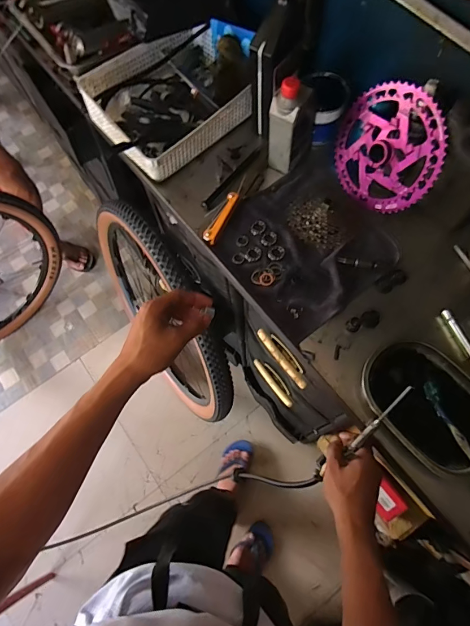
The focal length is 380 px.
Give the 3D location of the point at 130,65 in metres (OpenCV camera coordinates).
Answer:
(-0.217, -0.514, 0.779)

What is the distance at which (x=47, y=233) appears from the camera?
4.429ft

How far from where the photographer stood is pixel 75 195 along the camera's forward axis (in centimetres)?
181.3

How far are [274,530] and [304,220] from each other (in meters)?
1.046

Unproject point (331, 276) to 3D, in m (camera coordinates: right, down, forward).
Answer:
(0.169, -0.065, 0.658)

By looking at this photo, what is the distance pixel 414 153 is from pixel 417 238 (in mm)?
152

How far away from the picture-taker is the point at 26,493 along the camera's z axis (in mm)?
371

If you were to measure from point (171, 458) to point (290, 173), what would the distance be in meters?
1.064

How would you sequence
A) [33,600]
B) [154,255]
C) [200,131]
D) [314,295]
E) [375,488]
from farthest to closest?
[33,600], [154,255], [200,131], [314,295], [375,488]

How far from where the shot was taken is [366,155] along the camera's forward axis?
668 millimetres

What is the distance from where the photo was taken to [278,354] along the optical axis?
0.729 meters

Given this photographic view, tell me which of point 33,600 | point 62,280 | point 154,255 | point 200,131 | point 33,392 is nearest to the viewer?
point 200,131

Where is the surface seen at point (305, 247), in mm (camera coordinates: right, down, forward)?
(129, -119, 688)

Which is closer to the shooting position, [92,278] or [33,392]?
[33,392]

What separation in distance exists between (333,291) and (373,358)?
0.427 ft

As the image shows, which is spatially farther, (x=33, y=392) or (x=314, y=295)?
(x=33, y=392)

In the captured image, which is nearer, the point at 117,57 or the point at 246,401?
the point at 117,57

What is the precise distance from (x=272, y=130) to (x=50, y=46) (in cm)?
51.5

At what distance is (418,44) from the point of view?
0.580m

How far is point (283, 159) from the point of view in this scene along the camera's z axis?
72.9 cm

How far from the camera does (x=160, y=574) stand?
0.479 metres

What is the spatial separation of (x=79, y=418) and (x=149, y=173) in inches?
19.98

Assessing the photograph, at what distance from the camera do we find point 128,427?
1381 millimetres
